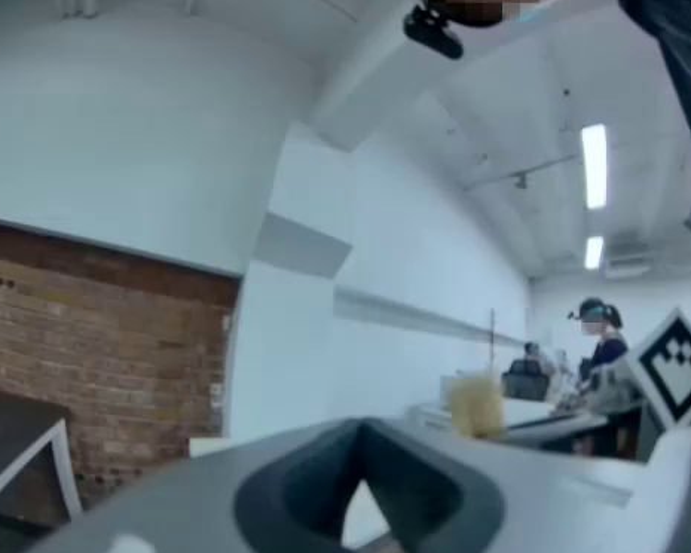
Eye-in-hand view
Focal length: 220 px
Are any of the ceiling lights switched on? Yes, the ceiling lights on the right are switched on.
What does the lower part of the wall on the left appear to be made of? It appears to be made of reddish-brown brick.
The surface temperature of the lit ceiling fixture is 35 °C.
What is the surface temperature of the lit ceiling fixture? The surface temperature of the lit ceiling fixture is 35 °C.
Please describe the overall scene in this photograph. The photograph shows a tilted, wide-angle view of a bright indoor workspace with mostly white walls and a high white ceiling. People and work tables are visible in the background on the right, and a dark gripper part is prominent in the foreground. A blurry yellowish object stands near the middle of the right half.
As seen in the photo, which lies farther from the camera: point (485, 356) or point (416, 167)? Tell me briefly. Probably point (485, 356).
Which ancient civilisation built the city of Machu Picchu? The Inca civilisation
